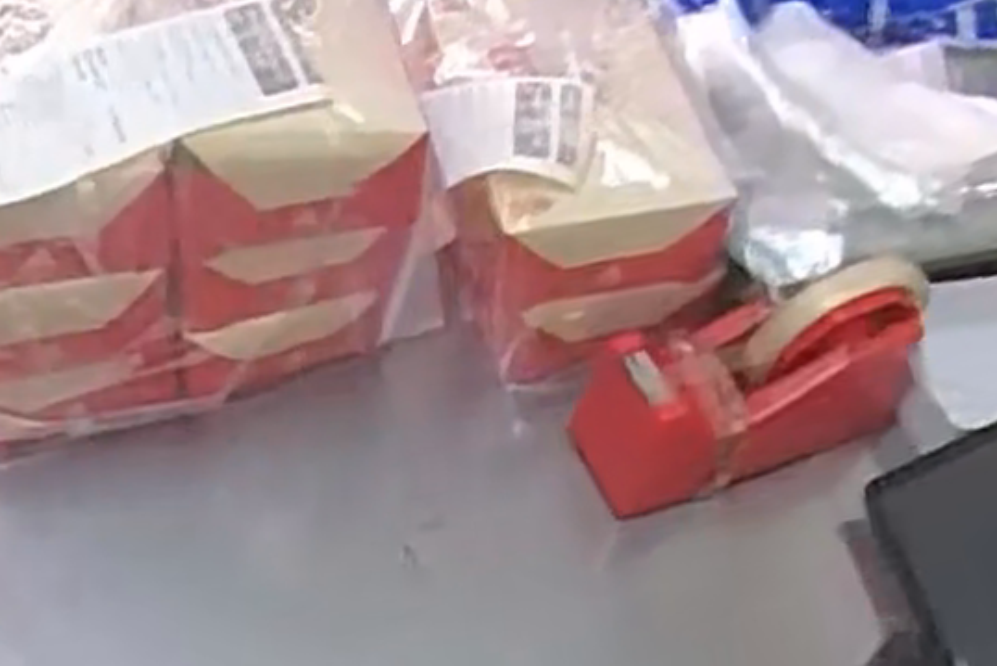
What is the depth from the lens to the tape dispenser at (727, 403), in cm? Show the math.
Edges: (568, 438), (925, 318)
Physical size across the view ~ 18.2 cm
Apparent size = sqrt((925 - 568)**2 + (438 - 318)**2) = 377 px
Focal length ~ 1450 px
Distance = focal length * physical size / apparent size = 1450 * 18.2 / 377 = 70.0 cm
